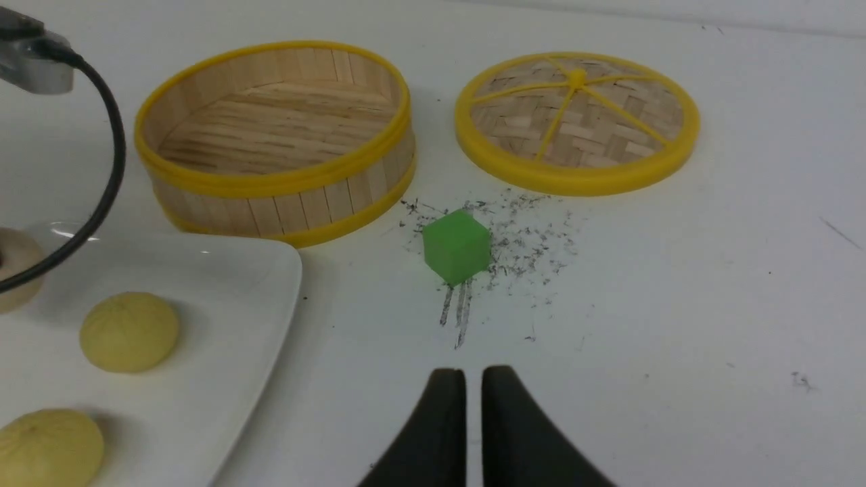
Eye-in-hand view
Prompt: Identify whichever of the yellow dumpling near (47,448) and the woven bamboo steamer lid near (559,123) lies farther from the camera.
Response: the woven bamboo steamer lid

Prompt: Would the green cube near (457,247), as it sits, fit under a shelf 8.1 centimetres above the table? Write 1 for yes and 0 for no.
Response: 1

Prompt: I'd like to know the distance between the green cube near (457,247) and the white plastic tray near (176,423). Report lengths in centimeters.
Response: 20.3 centimetres

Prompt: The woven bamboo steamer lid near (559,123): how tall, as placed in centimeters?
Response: 4.1 centimetres

